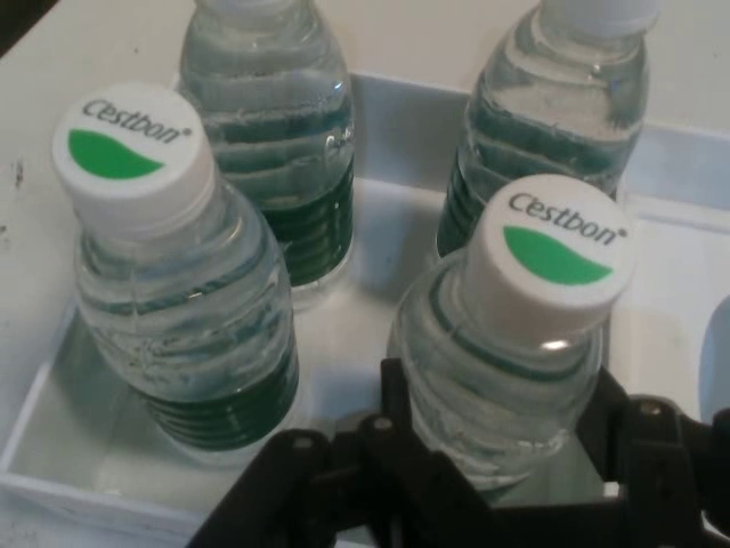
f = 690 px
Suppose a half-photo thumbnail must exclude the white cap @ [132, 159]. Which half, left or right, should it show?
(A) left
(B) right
(B)
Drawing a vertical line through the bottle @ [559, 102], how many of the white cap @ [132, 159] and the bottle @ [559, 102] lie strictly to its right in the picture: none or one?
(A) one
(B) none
(B)
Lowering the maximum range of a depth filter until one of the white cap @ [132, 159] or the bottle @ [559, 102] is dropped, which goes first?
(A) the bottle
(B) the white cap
(A)
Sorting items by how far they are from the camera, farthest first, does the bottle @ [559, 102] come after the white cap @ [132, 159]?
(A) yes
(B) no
(B)
